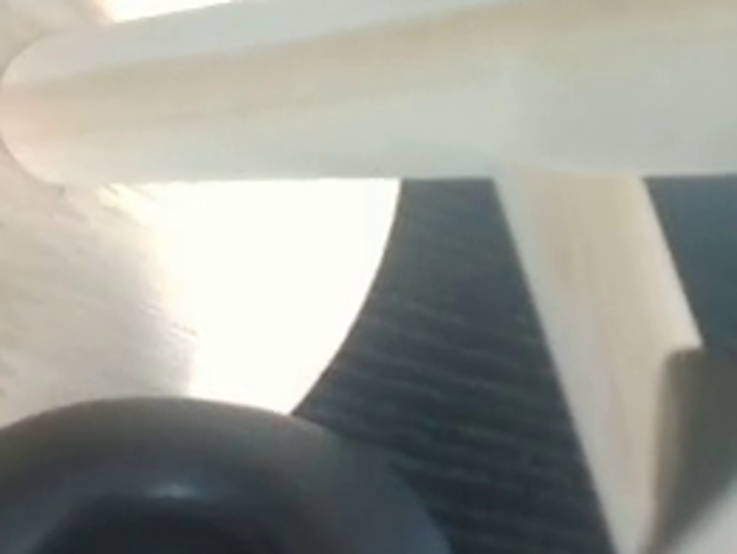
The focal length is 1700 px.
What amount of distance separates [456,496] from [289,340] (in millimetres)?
58

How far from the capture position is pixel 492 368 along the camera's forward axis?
310 millimetres

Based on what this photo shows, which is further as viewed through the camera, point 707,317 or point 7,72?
point 707,317

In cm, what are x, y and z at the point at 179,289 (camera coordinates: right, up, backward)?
(-2.8, -0.2, -25.2)

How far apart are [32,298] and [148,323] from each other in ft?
0.06

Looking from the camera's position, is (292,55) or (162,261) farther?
(162,261)

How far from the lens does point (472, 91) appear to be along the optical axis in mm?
172

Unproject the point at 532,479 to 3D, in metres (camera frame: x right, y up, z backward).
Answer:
(0.030, -0.037, -0.317)

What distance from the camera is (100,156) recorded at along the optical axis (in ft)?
0.74

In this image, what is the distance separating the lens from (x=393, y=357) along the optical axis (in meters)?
0.30

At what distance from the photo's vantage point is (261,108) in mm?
197

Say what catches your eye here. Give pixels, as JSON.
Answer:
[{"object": "pegs", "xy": [681, 55]}]

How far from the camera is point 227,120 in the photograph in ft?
0.66

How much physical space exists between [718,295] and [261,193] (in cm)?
12.3

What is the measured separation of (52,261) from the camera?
241 millimetres

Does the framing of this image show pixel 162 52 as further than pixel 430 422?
No

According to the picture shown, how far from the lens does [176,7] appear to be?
0.25 metres
